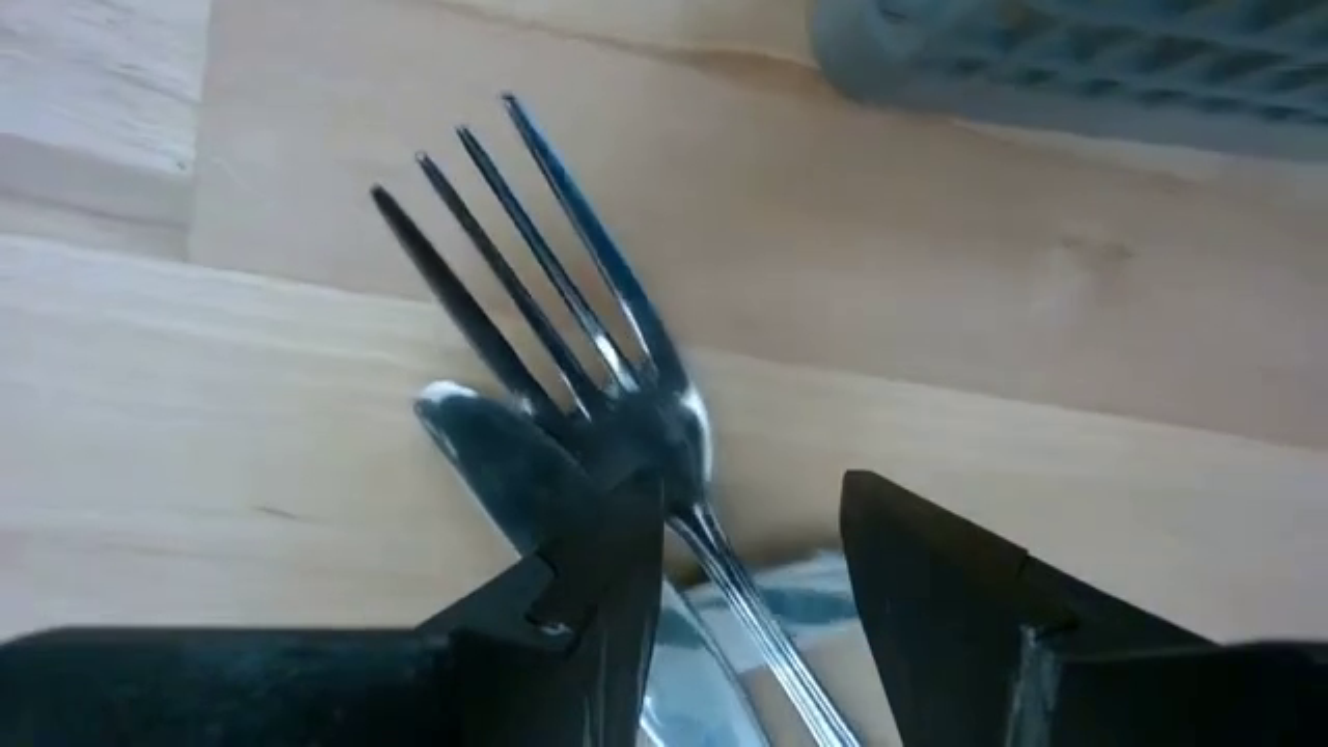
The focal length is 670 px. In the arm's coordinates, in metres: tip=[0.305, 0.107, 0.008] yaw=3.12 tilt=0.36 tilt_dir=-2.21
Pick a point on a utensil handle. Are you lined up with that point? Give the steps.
Utensil handle: at (694, 521)
Going straight down, the gripper lands at: (714, 483)
Error right in the picture ≈ -0.004 m
Error up in the picture ≈ -0.006 m
Picture right, in the arm's axes = (cos(yaw), sin(yaw)) = (cos(3.12), sin(3.12)) = (-1.000, 0.022)
Picture up, in the arm's axes = (-sin(yaw), cos(yaw)) = (-0.022, -1.000)
Move = error right × picture right + error up × picture up = -0.004 × (-1.000, 0.022) + (-0.006) × (-0.022, -1.000) = (0.004, 0.006) m
New position = tip + move = (0.305, 0.107) + (0.004, 0.006) = (0.309, 0.113) m
Length of the move = √(0.004² + 0.006²) = 0.007 m
Lined up (within 0.02 m)? 0.007 < 0.02, so yes
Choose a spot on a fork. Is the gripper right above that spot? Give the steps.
Fork: at (638, 418)
Going straight down, the gripper lands at: (714, 483)
Error right in the picture ≈ -0.013 m
Error up in the picture ≈ 0.012 m
Picture right, in the arm's axes = (cos(yaw), sin(yaw)) = (cos(3.12), sin(3.12)) = (-1.000, 0.022)
Picture up, in the arm's axes = (-sin(yaw), cos(yaw)) = (-0.022, -1.000)
Move = error right × picture right + error up × picture up = -0.013 × (-1.000, 0.022) + 0.012 × (-0.022, -1.000) = (0.013, -0.012) m
New position = tip + move = (0.305, 0.107) + (0.013, -0.012) = (0.318, 0.095) m
Length of the move = √(0.013² + (-0.012)²) = 0.018 m
Lined up (within 0.02 m)? 0.018 < 0.02, so yes
